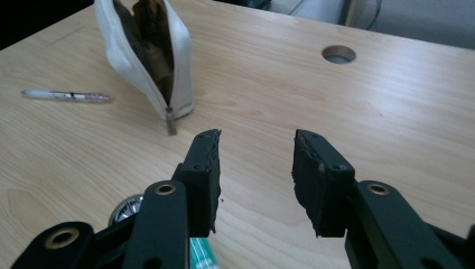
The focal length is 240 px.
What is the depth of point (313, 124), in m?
0.282
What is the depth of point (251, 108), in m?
0.307
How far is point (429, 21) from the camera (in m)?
1.267
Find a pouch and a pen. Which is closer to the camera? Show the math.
Pouch: pixel (147, 38), depth ≈ 30.7 cm
Pen: pixel (31, 93), depth ≈ 35.0 cm
Comparison: 30.7 < 35.0
Closer: pouch
